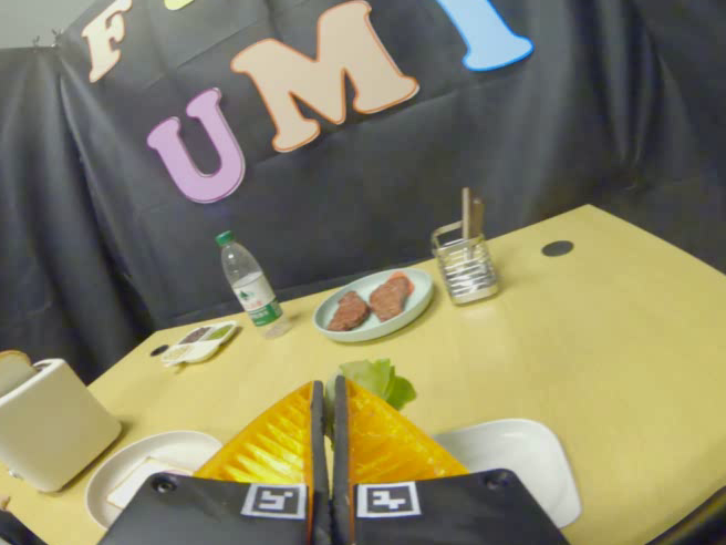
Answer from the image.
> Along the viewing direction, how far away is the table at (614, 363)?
29.8 centimeters
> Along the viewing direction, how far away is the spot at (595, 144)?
63.3 centimeters
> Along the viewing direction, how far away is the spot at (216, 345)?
68.5 centimeters
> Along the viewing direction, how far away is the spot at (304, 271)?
96.3 centimeters
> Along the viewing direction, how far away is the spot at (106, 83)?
81.5 centimeters
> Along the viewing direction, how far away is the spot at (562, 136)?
64.6 centimeters
